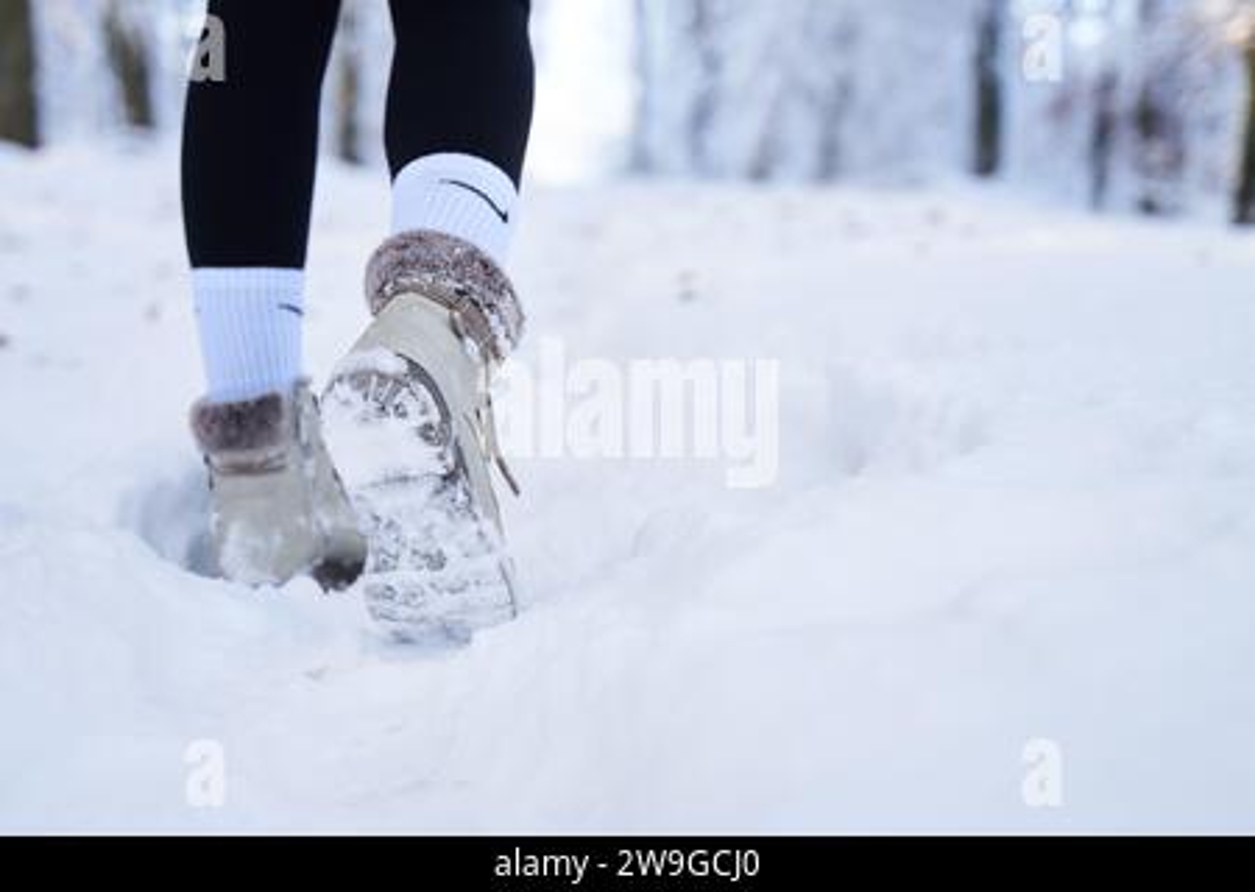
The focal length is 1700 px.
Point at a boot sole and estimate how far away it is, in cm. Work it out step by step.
Pixel: (414, 508)
Edges: (366, 369), (461, 639)
Apparent size = √((461 - 366)² + (639 - 369)²) = 286 px
True size ≈ 20.2 cm
Depth = focal length · true size / apparent size = 1700 · 20.2 / 286 = 120.1 cm
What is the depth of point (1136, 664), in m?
0.999
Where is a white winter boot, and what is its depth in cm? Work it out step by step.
Pixel: (428, 436)
Edges: (425, 232), (430, 636)
Apparent size = √((430 - 425)² + (636 - 232)²) = 404 px
True size ≈ 28.8 cm
Depth = focal length · true size / apparent size = 1700 · 28.8 / 404 = 121.2 cm
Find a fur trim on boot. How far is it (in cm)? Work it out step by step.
Pixel: (450, 285)
Edges: (380, 249), (522, 324)
Apparent size = √((522 - 380)² + (324 - 249)²) = 161 px
True size ≈ 11.8 cm
Depth = focal length · true size / apparent size = 1700 · 11.8 / 161 = 124.6 cm
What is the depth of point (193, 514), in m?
1.647
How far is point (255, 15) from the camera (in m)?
1.271
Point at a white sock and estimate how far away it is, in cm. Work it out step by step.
Pixel: (249, 330)
Edges: (249, 268), (249, 397)
Apparent size = 397 - 268 = 129 px
True size ≈ 9.9 cm
Depth = focal length · true size / apparent size = 1700 · 9.9 / 129 = 130.5 cm
